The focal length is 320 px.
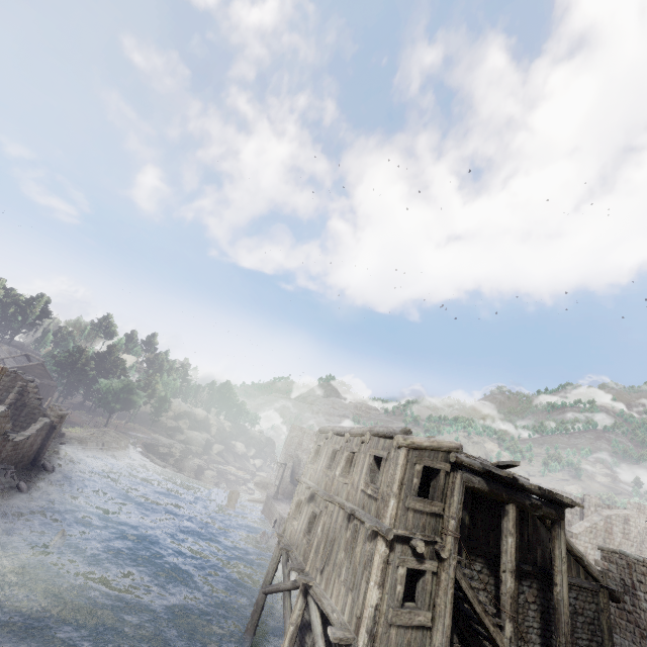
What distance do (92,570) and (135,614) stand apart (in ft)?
14.9

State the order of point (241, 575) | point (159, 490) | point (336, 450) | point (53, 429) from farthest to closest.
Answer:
point (159, 490), point (53, 429), point (241, 575), point (336, 450)

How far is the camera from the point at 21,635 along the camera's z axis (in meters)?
11.9

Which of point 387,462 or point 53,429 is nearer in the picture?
point 387,462

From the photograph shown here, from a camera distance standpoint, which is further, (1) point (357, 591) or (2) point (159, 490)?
(2) point (159, 490)

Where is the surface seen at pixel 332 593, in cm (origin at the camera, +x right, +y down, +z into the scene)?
(28, 878, 1051)

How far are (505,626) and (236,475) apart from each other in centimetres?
6430

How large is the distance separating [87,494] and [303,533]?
83.5ft

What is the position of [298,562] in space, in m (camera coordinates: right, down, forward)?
(-1.03, 9.96, 13.48)

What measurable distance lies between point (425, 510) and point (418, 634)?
3.08 m

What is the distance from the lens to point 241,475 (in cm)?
6519

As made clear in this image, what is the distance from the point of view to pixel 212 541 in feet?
91.4

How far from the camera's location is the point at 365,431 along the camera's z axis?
42.9 ft

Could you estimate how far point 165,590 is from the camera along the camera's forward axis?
1798 cm

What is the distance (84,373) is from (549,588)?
284 feet

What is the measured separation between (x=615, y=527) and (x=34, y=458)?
57.0m

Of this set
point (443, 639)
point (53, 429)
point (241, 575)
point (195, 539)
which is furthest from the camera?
point (53, 429)

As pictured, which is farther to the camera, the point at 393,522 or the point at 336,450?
the point at 336,450

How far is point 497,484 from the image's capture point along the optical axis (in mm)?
11039

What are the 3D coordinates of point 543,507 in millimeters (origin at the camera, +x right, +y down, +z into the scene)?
(7668, 6434, 11281)

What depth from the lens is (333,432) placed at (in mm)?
16531

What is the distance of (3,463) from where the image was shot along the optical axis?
23672 millimetres

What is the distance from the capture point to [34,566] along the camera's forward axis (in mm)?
16250
